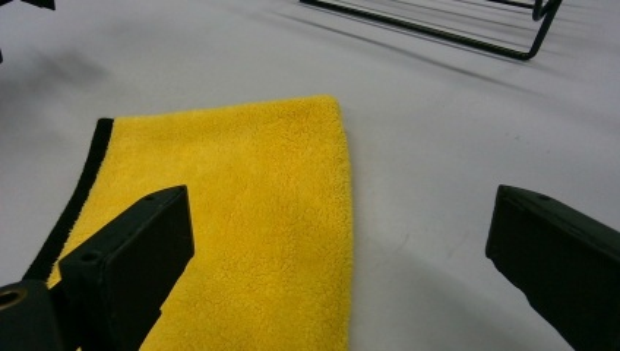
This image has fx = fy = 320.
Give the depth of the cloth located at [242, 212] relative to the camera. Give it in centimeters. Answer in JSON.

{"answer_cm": 15.0}

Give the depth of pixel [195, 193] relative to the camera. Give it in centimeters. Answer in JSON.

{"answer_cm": 16.1}

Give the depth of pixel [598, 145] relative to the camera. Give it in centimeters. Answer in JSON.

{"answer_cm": 15.1}

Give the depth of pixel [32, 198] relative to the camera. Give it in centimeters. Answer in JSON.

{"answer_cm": 20.3}

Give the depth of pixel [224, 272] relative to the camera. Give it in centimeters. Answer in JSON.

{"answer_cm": 13.5}

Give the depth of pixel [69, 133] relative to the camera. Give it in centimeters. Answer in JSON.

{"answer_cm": 23.8}

